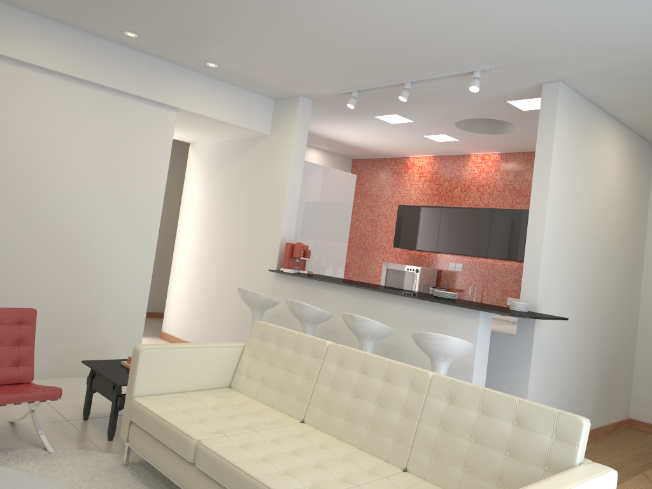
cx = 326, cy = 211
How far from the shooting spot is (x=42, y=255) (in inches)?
200

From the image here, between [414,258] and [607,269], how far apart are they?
11.2 ft

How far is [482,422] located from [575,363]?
3055 mm

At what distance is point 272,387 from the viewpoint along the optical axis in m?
3.68

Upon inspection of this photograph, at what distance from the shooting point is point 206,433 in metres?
2.99

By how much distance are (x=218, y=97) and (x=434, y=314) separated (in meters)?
3.33

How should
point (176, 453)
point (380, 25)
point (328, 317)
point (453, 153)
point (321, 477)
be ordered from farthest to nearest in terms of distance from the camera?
point (453, 153), point (328, 317), point (380, 25), point (176, 453), point (321, 477)

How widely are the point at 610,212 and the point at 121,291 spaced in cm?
497

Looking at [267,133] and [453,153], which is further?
[453,153]

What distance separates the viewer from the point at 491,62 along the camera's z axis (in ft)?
15.2

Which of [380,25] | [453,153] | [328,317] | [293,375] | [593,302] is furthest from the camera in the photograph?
[453,153]

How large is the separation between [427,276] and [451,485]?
18.5 feet

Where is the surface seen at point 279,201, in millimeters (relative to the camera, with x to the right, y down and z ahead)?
(-520, -109, 6345)

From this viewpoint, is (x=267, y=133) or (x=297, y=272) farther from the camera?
(x=267, y=133)

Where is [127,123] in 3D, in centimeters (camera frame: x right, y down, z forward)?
(-197, -87, 558)

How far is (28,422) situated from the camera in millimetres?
4016

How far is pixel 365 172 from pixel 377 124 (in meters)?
2.54

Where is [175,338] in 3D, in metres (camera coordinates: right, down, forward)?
(-2.01, 1.70, 7.52)

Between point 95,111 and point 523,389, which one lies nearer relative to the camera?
point 523,389

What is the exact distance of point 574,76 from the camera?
4702 millimetres

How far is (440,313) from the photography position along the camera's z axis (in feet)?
15.1

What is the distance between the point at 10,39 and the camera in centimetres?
477

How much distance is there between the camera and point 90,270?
5.39 m
